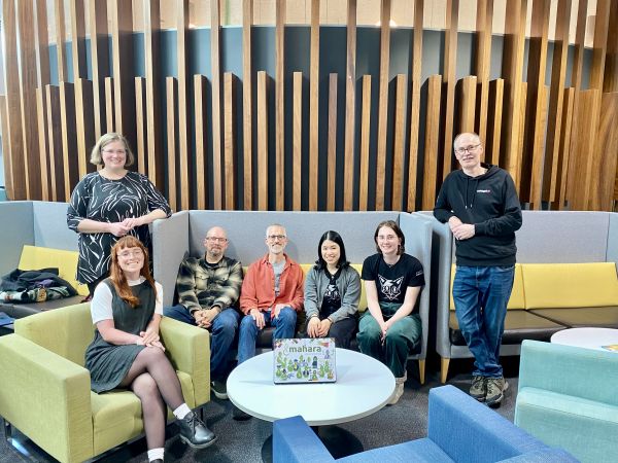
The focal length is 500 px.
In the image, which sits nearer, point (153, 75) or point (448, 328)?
point (448, 328)

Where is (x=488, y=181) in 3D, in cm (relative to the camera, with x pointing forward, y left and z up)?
(293, -105, 29)

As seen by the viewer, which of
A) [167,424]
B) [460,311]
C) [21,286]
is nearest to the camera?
[167,424]

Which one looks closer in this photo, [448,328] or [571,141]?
[448,328]

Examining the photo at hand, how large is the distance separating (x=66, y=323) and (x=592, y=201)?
4.31 metres

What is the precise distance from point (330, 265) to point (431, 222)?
28.1 inches

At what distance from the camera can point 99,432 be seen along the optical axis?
2.11m

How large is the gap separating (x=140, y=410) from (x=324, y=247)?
150 centimetres

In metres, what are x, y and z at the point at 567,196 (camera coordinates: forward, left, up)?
(4.53, -2.33, 0.32)

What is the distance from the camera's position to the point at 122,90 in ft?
13.9

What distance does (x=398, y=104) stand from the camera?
4.04 m

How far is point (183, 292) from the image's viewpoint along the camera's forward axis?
3350 millimetres

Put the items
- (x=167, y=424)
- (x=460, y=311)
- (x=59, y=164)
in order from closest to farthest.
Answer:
(x=167, y=424)
(x=460, y=311)
(x=59, y=164)

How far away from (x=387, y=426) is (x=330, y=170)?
2.07 meters

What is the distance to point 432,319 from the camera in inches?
134

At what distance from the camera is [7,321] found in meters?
3.39

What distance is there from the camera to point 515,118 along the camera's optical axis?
162 inches

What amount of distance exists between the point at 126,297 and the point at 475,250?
193cm

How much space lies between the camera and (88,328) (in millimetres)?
2598

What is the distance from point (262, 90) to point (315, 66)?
46 cm

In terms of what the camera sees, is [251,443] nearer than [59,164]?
Yes

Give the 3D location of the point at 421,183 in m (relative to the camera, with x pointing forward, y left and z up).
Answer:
(4.34, -0.98, 0.41)

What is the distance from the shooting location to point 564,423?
2.00 m
